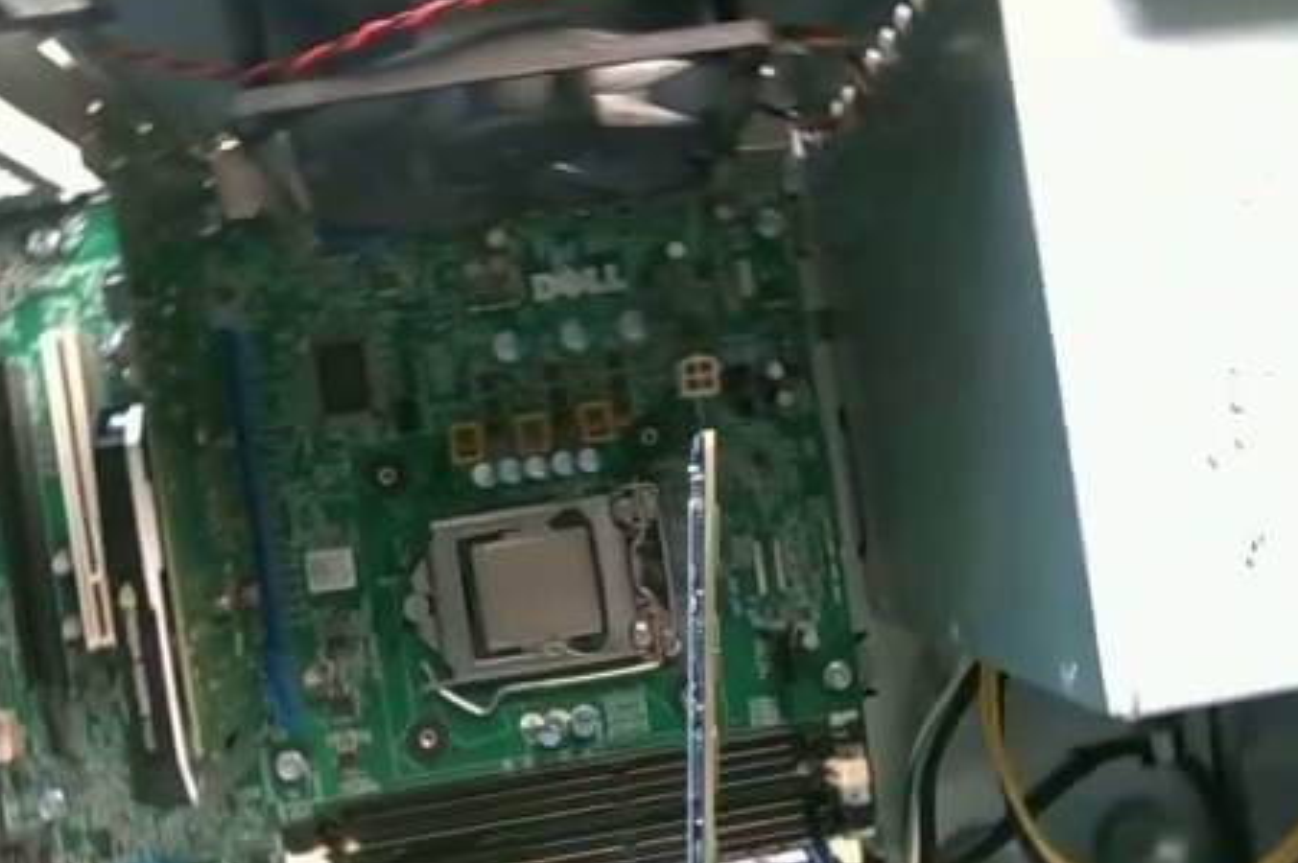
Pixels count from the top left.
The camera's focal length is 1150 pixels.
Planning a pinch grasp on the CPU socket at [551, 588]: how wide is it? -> Around 1.9 in
